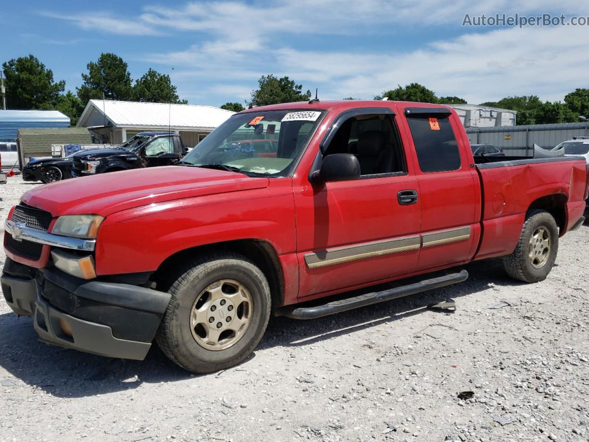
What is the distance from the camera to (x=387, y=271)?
471cm

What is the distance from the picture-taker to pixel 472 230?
524cm

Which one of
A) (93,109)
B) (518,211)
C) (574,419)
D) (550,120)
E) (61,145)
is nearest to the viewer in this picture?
(574,419)

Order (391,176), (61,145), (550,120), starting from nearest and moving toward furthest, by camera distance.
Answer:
(391,176) < (61,145) < (550,120)

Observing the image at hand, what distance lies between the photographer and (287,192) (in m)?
4.04

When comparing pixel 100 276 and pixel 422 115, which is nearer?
pixel 100 276

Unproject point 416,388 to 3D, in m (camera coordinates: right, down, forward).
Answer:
(0.81, 1.11, 3.66)

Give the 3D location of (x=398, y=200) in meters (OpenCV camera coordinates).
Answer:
(0.86, -0.17, 4.62)

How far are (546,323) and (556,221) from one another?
2.03m

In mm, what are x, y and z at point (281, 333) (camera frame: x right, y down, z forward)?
(-109, 955, 4706)

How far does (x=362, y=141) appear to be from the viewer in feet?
16.1

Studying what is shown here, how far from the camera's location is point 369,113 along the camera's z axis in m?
4.75

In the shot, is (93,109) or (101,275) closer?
(101,275)

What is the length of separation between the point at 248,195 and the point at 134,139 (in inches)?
652

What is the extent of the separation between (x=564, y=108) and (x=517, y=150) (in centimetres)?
4386

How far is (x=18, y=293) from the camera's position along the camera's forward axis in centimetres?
389

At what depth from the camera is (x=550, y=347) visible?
14.3 ft

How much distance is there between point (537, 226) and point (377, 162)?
7.64ft

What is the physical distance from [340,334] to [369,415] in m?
1.36

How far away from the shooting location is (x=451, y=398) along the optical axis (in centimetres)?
352

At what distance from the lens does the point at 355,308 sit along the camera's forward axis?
5109mm

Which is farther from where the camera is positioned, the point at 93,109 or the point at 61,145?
the point at 93,109

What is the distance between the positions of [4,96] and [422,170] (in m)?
58.9
